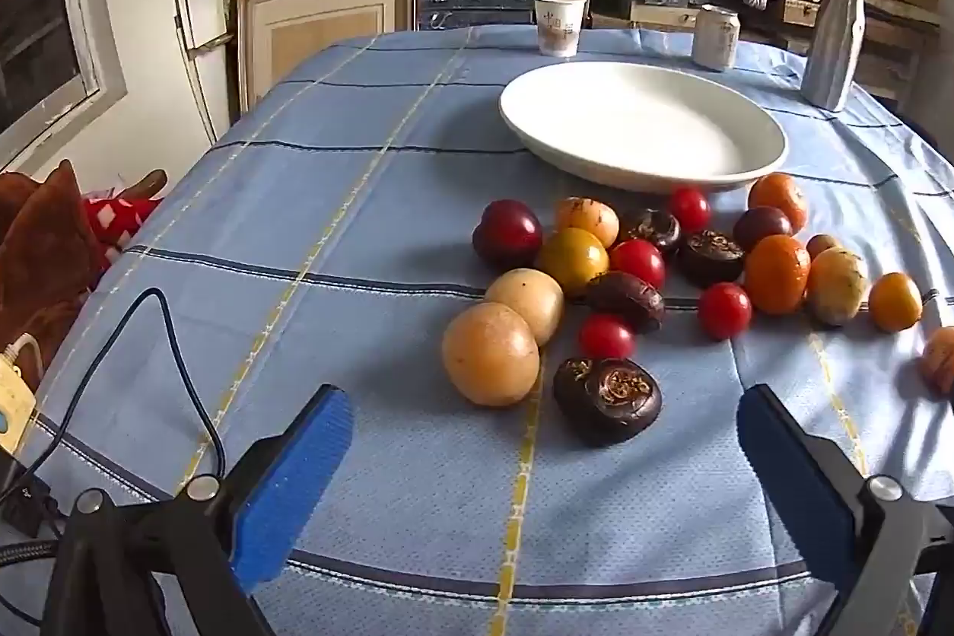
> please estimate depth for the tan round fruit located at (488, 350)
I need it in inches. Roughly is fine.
approximately 8in
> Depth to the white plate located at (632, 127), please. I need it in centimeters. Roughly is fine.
approximately 42cm
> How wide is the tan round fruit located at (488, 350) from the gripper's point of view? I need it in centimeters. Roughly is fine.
approximately 4cm
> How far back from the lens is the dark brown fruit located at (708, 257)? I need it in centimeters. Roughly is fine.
approximately 26cm
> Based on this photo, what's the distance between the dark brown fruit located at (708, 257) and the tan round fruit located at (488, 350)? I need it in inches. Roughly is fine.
approximately 6in
